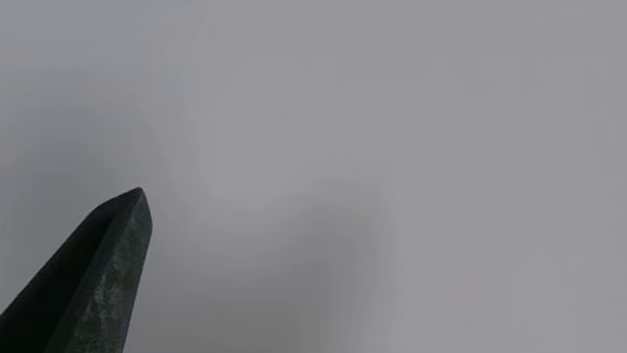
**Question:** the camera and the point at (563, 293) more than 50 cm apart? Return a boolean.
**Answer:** False

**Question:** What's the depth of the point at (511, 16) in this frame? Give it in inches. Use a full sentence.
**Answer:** The point at (511, 16) lies at roughly 11.5 in from the camera.

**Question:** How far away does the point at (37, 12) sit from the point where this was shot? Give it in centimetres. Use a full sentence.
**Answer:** The estimated depth of the point at (37, 12) from the camera is 31.8 cm.

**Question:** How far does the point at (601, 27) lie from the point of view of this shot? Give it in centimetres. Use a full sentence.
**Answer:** Relative to the camera, the point at (601, 27) sits at a depth of 28.6 cm.

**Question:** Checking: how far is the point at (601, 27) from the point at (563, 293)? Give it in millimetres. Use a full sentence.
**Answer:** From the point at (601, 27) to the point at (563, 293) it is 120 mm.

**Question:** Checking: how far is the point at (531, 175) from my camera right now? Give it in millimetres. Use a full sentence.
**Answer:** The point at (531, 175) sits 265 mm from the camera.

